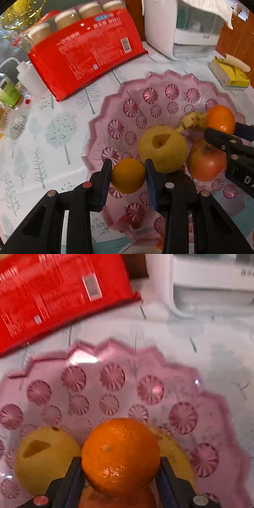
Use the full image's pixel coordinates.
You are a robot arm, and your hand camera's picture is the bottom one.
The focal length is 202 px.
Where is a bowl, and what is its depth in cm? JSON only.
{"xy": [85, 377], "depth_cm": 21.7}
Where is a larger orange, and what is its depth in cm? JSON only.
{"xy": [120, 455], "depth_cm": 10.0}
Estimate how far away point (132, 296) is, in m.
0.32
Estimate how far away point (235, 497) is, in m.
0.12
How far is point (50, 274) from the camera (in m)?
0.24
